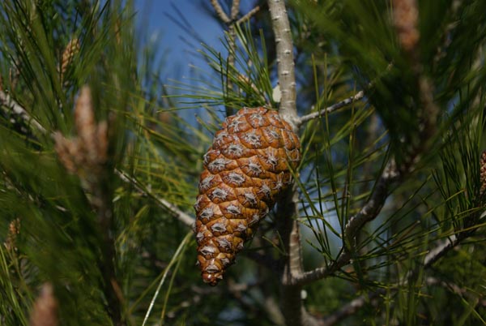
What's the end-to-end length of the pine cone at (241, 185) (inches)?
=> Maybe 4.1 inches.
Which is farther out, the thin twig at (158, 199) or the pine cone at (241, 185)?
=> The farther one is the thin twig.
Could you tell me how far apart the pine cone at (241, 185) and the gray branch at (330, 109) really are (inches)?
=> Somewhere around 3.1 inches.
